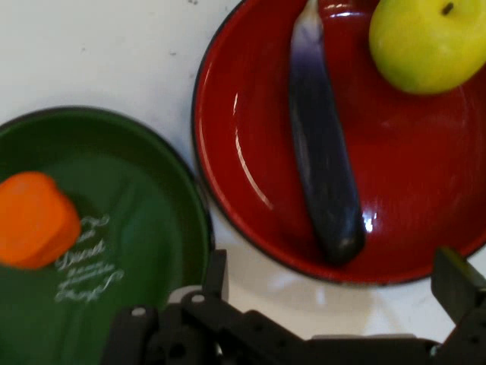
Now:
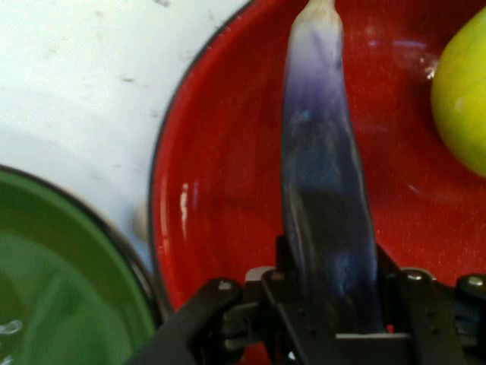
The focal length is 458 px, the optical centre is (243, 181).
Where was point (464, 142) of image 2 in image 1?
[387, 68]
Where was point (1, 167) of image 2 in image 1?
[100, 109]
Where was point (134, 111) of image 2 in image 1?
[178, 74]
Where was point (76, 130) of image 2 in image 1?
[141, 89]
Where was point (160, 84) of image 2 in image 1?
[194, 55]
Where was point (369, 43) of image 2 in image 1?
[330, 16]
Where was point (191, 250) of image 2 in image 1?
[222, 154]
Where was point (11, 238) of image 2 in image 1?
[106, 159]
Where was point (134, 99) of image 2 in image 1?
[177, 66]
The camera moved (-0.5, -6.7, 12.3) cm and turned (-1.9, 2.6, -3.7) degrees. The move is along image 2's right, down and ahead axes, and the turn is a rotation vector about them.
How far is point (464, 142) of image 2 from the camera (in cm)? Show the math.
Same point in image 1: (387, 68)
Lens distortion: small
Without the rotation = (387, 68) rotated by (1.9, -2.6, 3.7) degrees = (373, 62)
Disparity in x = 373 - 464 = -91 px
Pixels from centre = 373 - 243 = 130 px
Depth = (focal length · move right - pixels from centre · move ahead) / disparity = (458 · (-0.5) - 130 · 12.3) / (-91) = (-229 - 1599) / (-91) = -1828 / (-91) = 20.1 cm
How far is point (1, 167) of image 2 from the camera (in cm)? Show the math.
Same point in image 1: (100, 109)
Lens distortion: small
Without the rotation = (100, 109) rotated by (1.9, -2.6, 3.7) degrees = (81, 82)
Disparity in y = 82 - 167 = -85 px
Pixels from centre = 82 - 181 = -99 px
Depth = (focal length · move down - pixels from centre · move ahead) / disparity = (458 · (-6.7) - (-99) · 12.3) / (-85) = (-3068.6 - (-1217.7)) / (-85) = -1850.9 / (-85) = 21.8 cm
